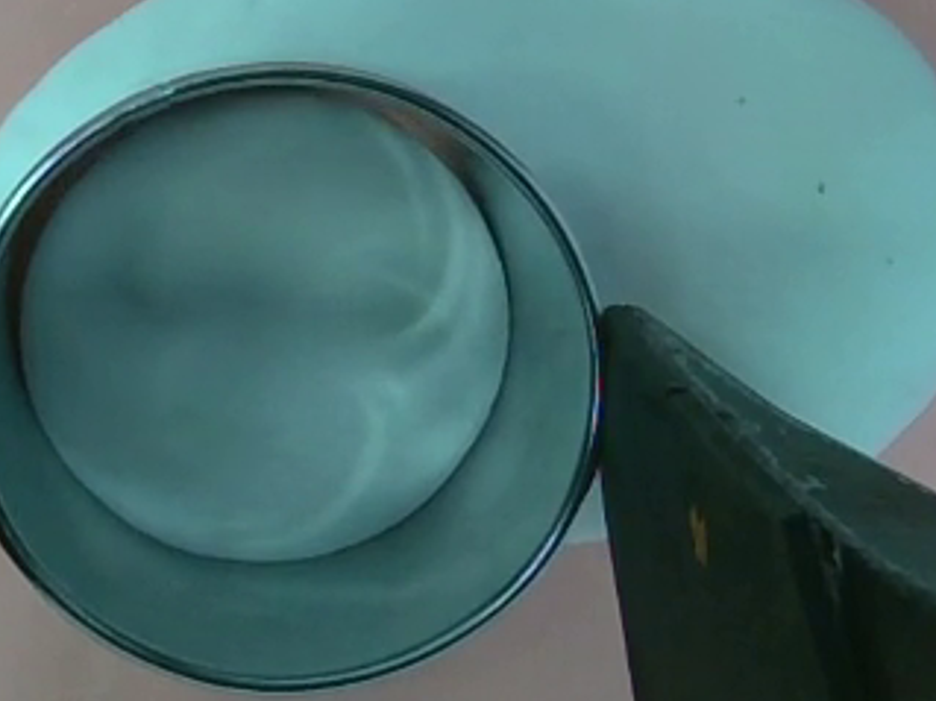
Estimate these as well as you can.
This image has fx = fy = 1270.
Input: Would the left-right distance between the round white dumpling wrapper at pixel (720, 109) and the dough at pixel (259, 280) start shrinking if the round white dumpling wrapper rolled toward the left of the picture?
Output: yes
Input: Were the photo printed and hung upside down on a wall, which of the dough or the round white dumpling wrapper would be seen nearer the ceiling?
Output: the dough
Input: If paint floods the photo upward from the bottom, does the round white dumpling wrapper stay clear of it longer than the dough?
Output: yes
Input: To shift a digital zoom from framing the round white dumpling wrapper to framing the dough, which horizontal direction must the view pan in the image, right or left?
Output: left
